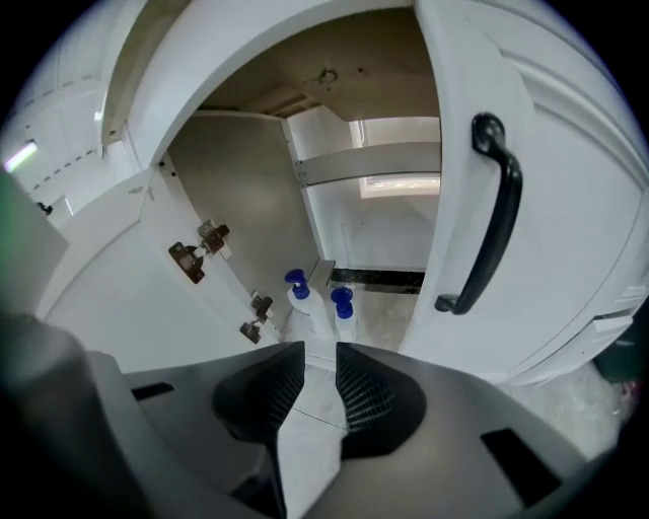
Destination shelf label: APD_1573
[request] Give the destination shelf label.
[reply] APD_1573
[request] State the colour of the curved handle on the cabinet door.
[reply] The handle is black.
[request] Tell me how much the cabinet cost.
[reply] The photo can't show its price.
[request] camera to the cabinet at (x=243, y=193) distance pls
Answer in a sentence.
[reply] It's 10.5 inches away.
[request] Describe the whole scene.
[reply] A gripper with two dark, ridged fingers is in front of an open white cabinet. Two white bottles with blue tops stand inside, near the opening. Metal hinges are visible on the door at the left.
